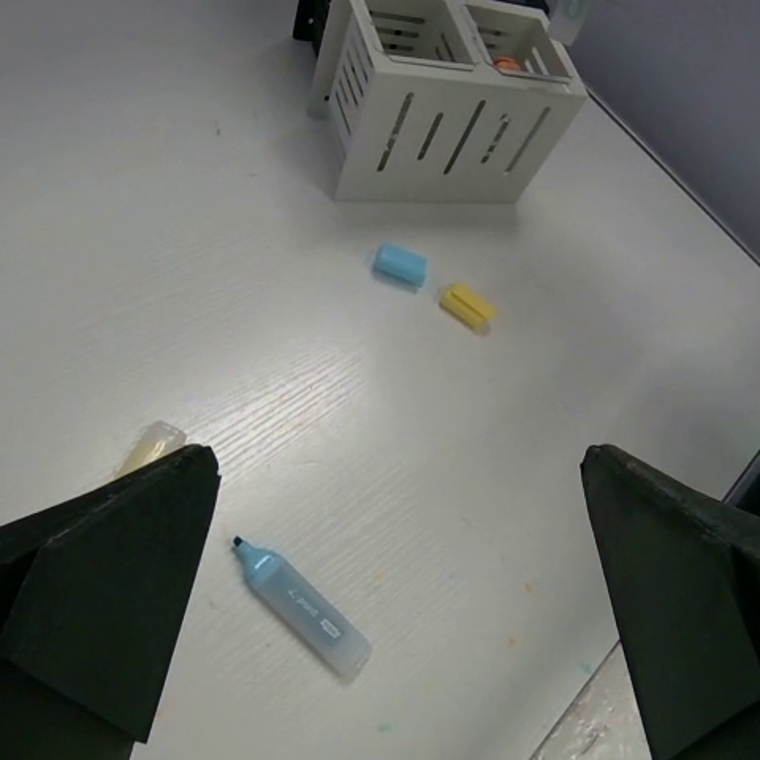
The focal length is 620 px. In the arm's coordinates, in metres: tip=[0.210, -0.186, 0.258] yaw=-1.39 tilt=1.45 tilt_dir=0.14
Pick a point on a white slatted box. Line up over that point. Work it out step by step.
White slatted box: at (434, 125)
Spot straight below the gripper: (270, 637)
Offset right in the picture ≈ 0.070 m
Offset up in the picture ≈ 0.363 m
Picture right, in the arm's axes = (cos(yaw), sin(yaw)) = (cos(-1.39), sin(-1.39)) = (0.180, -0.984)
Picture up, in the arm's axes = (-sin(yaw), cos(yaw)) = (0.984, 0.180)
Move = offset right × picture right + offset up × picture up = 0.070 × (0.180, -0.984) + 0.363 × (0.984, 0.180) = (0.370, -0.004) m
Target = tip + move = (0.210, -0.186) + (0.370, -0.004) = (0.580, -0.190) m
Distance to move = √(0.370² + (-0.004)²) = 0.370 m
Lined up already (within 0.02 m)? 0.370 ≥ 0.02, so no
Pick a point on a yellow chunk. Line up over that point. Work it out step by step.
Yellow chunk: at (458, 300)
Spot straight below the gripper: (270, 637)
Offset right in the picture ≈ 0.117 m
Offset up in the picture ≈ 0.261 m
Picture right, in the arm's axes = (cos(yaw), sin(yaw)) = (cos(-1.39), sin(-1.39)) = (0.180, -0.984)
Picture up, in the arm's axes = (-sin(yaw), cos(yaw)) = (0.984, 0.180)
Move = offset right × picture right + offset up × picture up = 0.117 × (0.180, -0.984) + 0.261 × (0.984, 0.180) = (0.278, -0.068) m
Target = tip + move = (0.210, -0.186) + (0.278, -0.068) = (0.488, -0.254) m
Distance to move = √(0.278² + (-0.068)²) = 0.286 m
Lined up already (within 0.02 m)? 0.286 ≥ 0.02, so no
